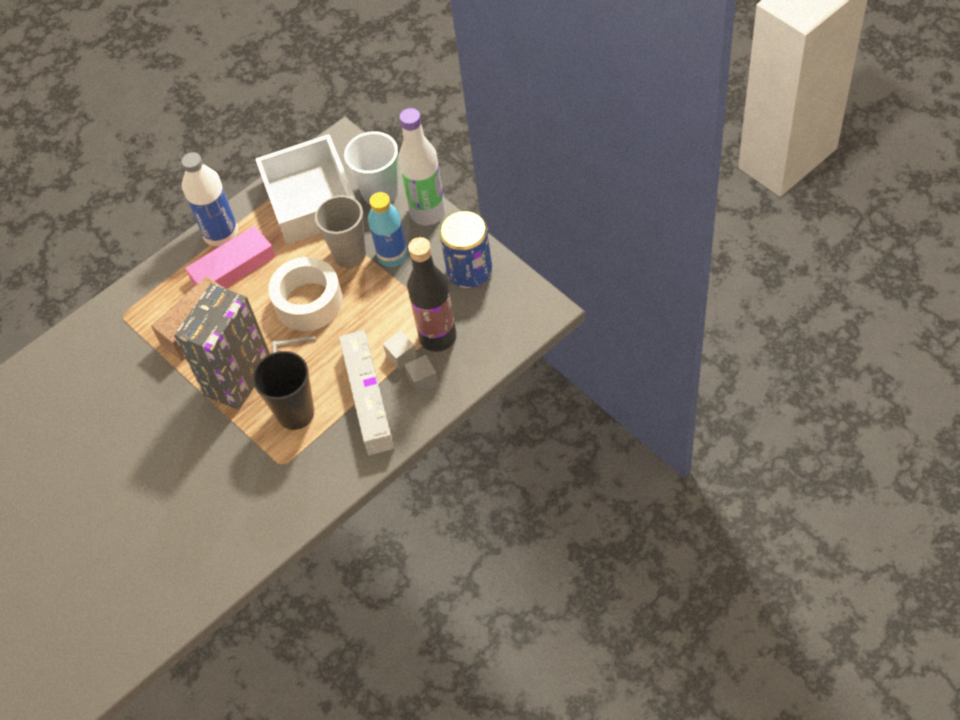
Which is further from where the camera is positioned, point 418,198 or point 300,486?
point 418,198

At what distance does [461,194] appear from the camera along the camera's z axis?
11.340 ft

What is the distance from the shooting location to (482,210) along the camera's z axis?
2894 millimetres

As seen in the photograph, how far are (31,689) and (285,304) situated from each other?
671mm

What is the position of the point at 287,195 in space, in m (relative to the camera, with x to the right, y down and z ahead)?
(-0.324, -0.277, 2.287)

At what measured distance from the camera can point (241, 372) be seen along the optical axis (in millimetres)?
2034

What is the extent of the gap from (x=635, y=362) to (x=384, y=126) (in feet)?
3.87

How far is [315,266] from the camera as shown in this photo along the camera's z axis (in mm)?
2145

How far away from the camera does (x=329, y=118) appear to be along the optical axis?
3635mm

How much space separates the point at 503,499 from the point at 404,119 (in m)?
1.16

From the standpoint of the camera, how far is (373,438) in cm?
197.5

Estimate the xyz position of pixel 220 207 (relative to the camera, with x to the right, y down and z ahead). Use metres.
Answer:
(-0.416, -0.245, 2.178)

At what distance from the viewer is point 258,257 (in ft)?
7.21

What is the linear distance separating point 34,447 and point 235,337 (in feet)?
1.23

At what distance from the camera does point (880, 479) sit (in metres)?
2.93

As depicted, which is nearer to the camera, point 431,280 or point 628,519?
point 431,280
